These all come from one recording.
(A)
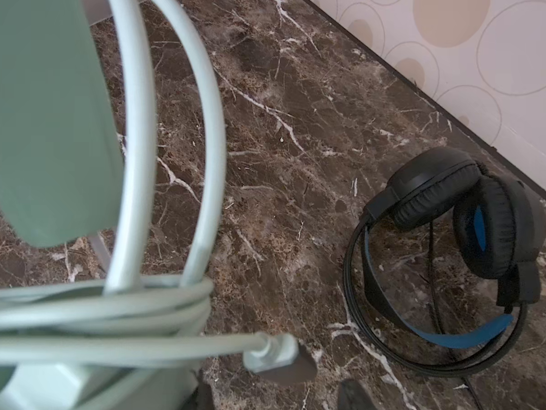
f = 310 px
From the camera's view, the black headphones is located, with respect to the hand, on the right.
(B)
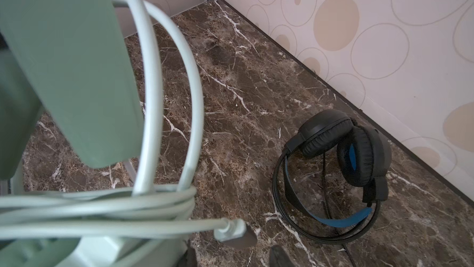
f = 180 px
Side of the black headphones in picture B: right.
